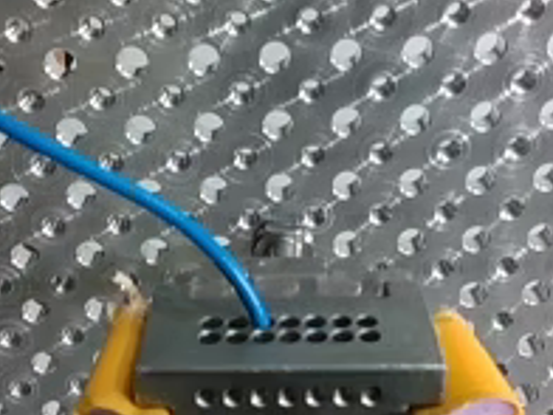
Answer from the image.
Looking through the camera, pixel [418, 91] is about 10 inches away.
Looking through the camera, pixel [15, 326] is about 11 inches away.
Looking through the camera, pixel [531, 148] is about 10 inches away.
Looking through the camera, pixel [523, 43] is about 9 inches away.
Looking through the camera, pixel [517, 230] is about 10 inches away.
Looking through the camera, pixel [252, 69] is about 9 inches away.
